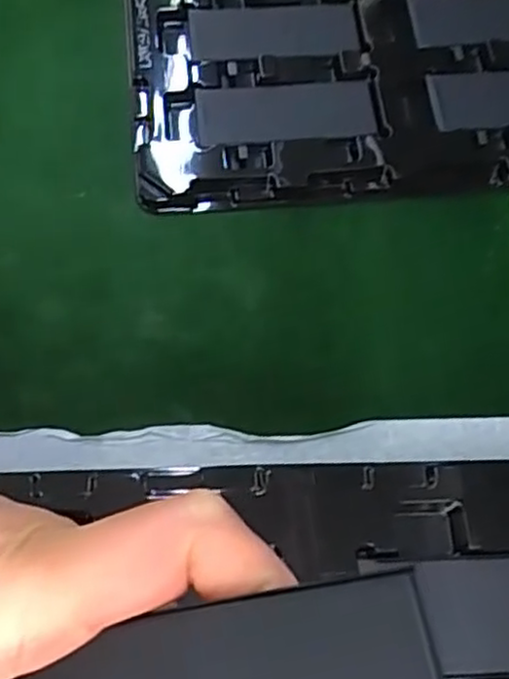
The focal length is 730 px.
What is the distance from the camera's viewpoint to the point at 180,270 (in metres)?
0.357

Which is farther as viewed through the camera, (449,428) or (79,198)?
(79,198)

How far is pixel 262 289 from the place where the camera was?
0.360 meters

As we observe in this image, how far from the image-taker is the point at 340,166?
1.238 ft

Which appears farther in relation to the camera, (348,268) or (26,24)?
(26,24)

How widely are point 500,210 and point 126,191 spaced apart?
19.4 centimetres

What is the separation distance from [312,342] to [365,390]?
0.112 ft

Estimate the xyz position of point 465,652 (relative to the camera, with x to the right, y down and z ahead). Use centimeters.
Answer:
(7.0, 10.4, 24.6)

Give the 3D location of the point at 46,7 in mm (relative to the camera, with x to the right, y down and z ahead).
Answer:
(-120, -191, 412)

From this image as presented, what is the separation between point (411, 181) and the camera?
384mm

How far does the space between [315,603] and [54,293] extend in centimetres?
25.5

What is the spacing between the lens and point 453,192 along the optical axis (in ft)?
1.268

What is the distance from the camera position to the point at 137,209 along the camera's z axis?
14.72 inches

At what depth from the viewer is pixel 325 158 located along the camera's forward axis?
0.385 m

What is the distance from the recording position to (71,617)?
0.137 meters

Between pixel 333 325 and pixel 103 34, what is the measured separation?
0.209 metres

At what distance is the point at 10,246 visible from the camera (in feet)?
1.184

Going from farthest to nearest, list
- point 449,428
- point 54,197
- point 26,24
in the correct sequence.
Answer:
point 26,24
point 54,197
point 449,428

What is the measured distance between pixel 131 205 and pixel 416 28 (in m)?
0.193

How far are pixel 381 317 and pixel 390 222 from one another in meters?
0.055

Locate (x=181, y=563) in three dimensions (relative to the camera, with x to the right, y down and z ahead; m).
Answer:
(-0.014, 0.044, 0.142)

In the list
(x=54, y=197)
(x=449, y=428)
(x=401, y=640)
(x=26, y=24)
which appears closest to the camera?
(x=401, y=640)

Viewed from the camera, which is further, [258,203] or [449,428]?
[258,203]
